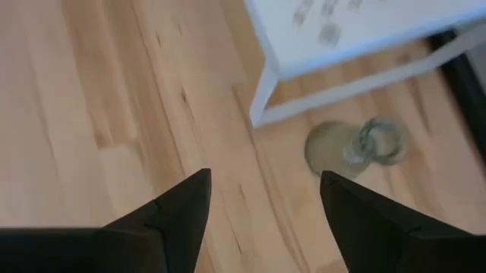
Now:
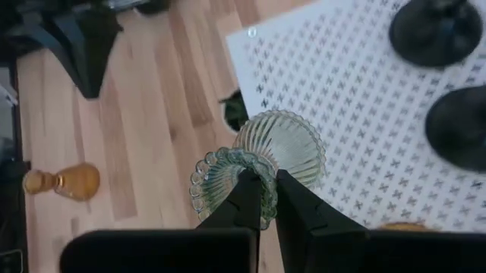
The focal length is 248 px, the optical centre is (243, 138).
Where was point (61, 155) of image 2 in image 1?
out of view
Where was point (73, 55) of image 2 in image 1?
out of view
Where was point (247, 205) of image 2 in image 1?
on the gripper
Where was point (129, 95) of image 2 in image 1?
out of view
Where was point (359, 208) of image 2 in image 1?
out of view
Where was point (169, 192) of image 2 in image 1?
[42, 15]
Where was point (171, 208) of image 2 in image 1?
[46, 36]
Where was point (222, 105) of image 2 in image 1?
out of view
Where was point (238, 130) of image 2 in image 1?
out of view
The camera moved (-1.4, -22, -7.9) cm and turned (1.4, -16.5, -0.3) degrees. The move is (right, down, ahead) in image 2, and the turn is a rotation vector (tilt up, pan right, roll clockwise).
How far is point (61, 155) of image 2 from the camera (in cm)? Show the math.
In image 1: out of view, so can't triangulate
Estimated depth ≈ 46.6 cm
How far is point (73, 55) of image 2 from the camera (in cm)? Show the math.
In image 1: out of view, so can't triangulate
Estimated depth ≈ 22.7 cm
